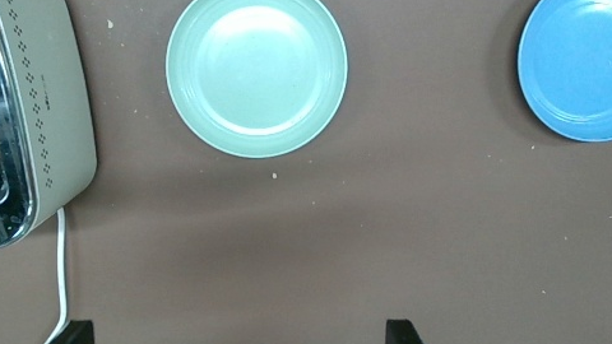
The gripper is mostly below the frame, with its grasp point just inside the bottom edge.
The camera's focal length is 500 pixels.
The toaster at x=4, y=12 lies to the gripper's left.
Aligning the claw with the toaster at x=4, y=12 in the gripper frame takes 0.20 meters to the left and 0.15 meters up.
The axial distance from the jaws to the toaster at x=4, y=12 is 0.24 meters.
